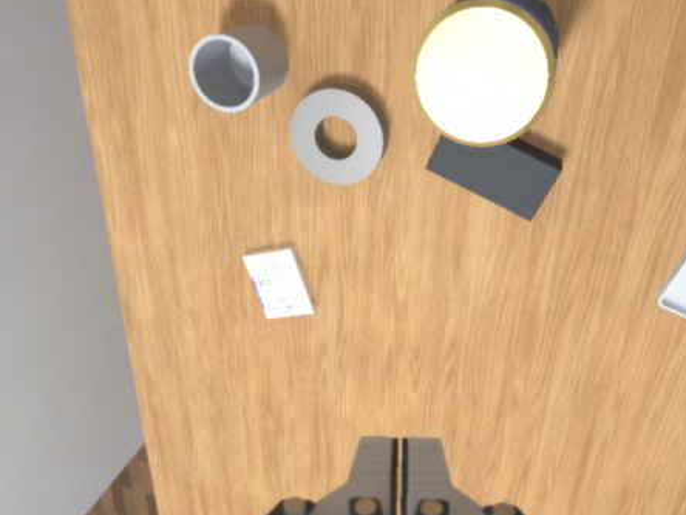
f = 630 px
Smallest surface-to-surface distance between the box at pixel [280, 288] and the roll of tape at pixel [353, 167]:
7.4 centimetres
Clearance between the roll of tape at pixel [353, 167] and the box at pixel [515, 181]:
3.3 centimetres
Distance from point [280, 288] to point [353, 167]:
13.6 centimetres
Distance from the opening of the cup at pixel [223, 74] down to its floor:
5.0 centimetres
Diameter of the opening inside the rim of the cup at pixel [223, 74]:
4.3 centimetres
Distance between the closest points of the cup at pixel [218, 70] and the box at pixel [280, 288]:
12.3 centimetres
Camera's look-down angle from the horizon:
57 degrees
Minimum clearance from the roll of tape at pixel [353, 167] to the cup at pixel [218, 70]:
2.0 centimetres
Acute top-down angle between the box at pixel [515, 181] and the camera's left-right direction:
21 degrees
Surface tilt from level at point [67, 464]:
90 degrees
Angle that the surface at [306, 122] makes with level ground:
1 degree
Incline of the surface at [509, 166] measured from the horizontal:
0 degrees
